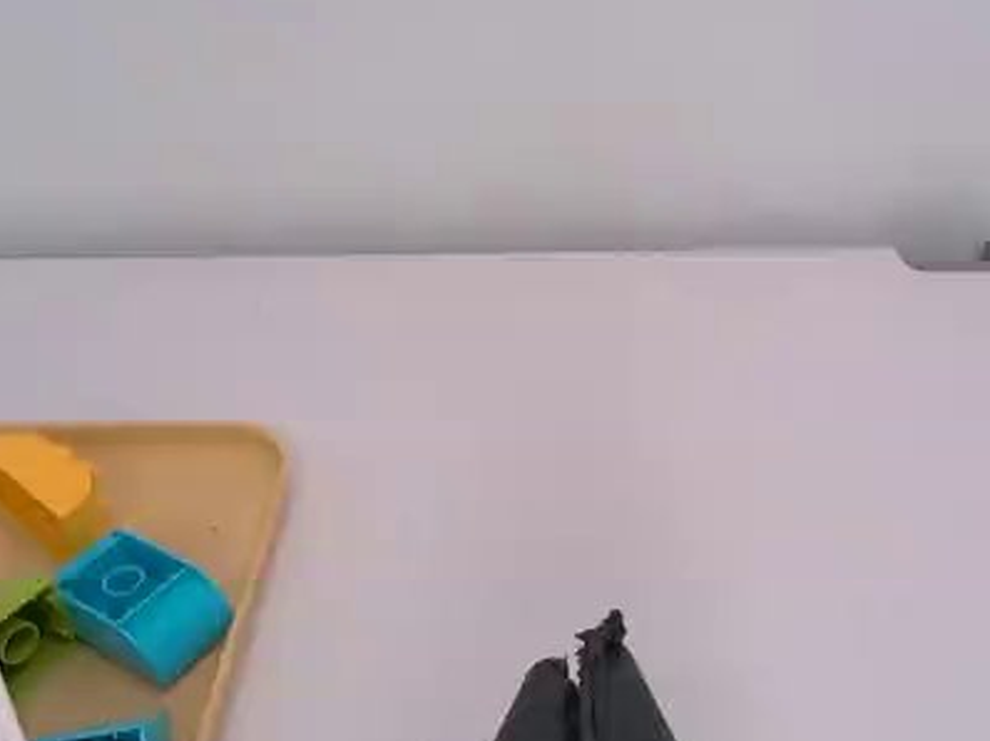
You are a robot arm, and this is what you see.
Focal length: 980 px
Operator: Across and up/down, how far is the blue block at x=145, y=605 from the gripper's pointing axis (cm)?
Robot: left by 13.8 centimetres and down by 13.7 centimetres
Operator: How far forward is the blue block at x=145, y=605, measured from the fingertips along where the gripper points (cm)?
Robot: 17.2 centimetres
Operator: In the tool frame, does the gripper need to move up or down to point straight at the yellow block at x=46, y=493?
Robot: down
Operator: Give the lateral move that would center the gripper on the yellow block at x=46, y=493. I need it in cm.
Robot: left by 18.7 centimetres
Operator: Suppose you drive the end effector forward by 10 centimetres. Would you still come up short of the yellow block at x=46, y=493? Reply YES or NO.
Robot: YES
